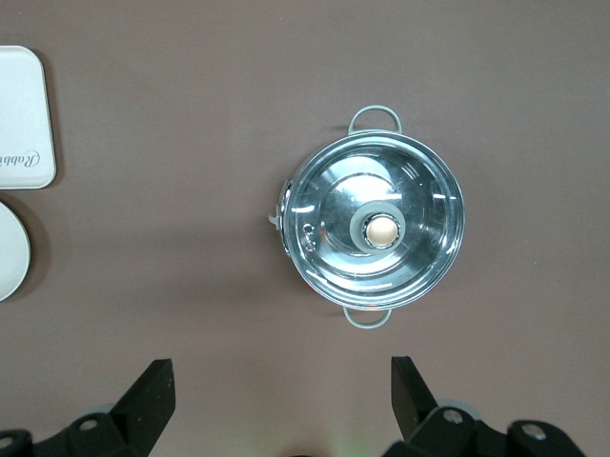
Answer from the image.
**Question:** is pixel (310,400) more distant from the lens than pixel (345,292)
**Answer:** Yes

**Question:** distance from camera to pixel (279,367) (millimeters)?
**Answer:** 666 mm

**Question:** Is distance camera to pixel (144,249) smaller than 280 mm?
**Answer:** No

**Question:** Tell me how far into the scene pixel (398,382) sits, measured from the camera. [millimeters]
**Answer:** 137 mm

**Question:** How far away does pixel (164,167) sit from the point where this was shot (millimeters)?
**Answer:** 608 mm

